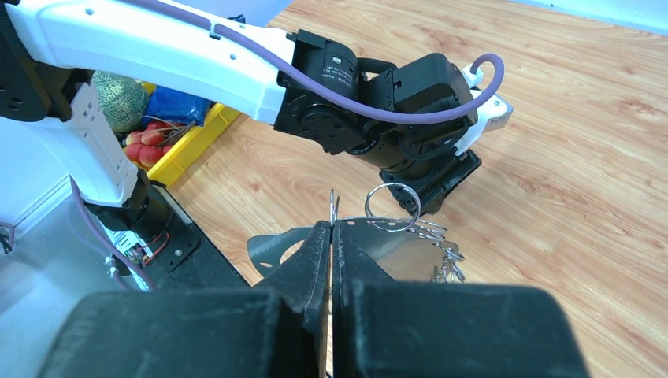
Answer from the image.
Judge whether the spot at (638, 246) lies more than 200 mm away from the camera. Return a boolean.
true

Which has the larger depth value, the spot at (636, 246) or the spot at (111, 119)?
spot at (111, 119)

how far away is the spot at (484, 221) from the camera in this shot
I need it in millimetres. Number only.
456

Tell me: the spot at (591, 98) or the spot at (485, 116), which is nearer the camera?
spot at (485, 116)

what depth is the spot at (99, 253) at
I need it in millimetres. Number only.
606

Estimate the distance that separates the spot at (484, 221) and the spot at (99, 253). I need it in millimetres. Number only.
648

